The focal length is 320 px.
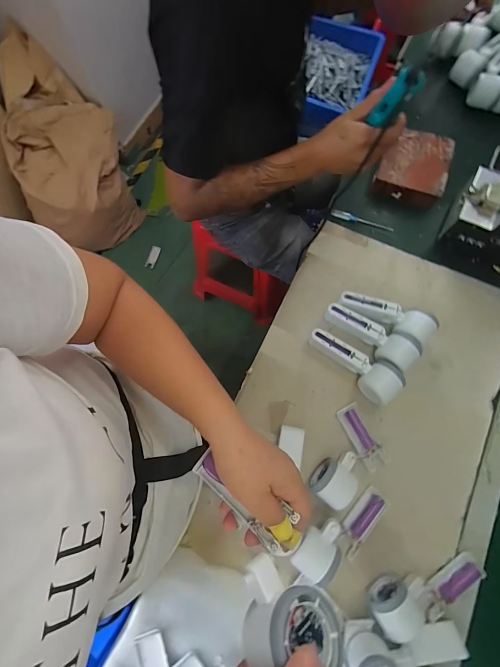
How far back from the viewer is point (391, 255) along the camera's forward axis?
2.040ft

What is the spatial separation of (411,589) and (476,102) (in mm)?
944

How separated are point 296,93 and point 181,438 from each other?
2.150 ft

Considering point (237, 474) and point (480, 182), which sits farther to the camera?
point (480, 182)

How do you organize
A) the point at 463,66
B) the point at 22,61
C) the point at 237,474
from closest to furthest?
the point at 237,474, the point at 463,66, the point at 22,61

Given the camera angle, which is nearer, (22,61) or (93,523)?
(93,523)

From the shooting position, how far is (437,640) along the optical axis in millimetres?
441

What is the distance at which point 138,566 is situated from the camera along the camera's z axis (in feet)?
1.073

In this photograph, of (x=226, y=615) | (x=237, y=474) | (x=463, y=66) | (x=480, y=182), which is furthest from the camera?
(x=463, y=66)

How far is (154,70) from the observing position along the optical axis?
1.183 meters

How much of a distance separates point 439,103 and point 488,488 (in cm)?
86.0

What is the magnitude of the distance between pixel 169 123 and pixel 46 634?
605 millimetres

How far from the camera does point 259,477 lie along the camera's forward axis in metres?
0.263

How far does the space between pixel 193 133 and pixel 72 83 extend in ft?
3.422

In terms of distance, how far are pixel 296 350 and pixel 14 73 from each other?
144.5 centimetres

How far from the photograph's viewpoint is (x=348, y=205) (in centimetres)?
70.0

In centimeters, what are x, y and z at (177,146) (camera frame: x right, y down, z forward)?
(-13.2, -33.7, 57.6)

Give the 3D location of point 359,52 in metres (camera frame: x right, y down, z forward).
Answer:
(0.387, -0.997, 1.129)

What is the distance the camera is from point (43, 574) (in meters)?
0.167

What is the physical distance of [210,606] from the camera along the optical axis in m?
0.459

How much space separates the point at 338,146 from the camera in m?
0.485

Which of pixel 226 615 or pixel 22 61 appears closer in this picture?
pixel 226 615

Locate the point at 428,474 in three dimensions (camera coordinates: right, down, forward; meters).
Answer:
(0.284, 0.224, 0.506)
